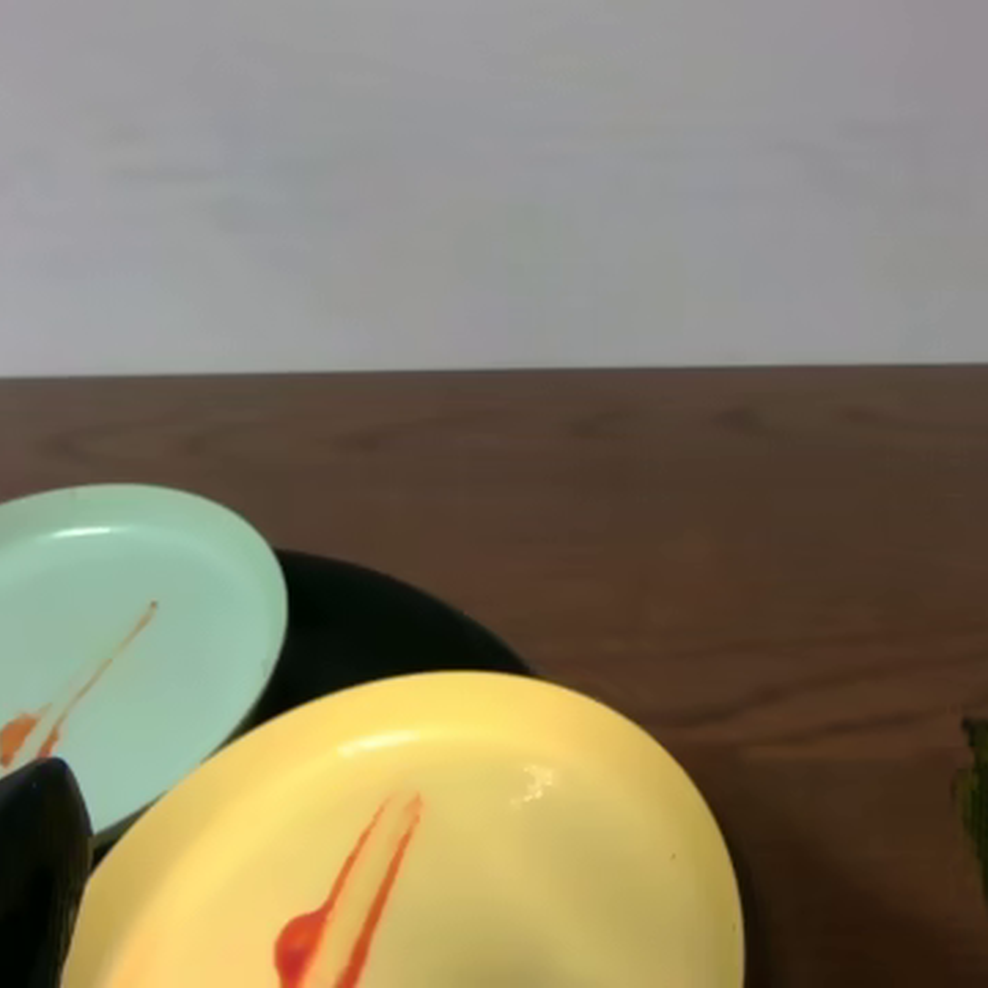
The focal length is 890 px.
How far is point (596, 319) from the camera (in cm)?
60.5
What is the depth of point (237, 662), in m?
0.333
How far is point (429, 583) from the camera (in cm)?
40.6
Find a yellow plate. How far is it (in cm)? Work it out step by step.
Position in the image: (448, 835)
Edge pixels: (133, 830), (717, 830)
Size in pixels = 717 - 133 = 584 px
True size: about 17.2 cm
Depth = focal length * true size / size in pixels = 890 * 17.2 / 584 = 26.2 cm
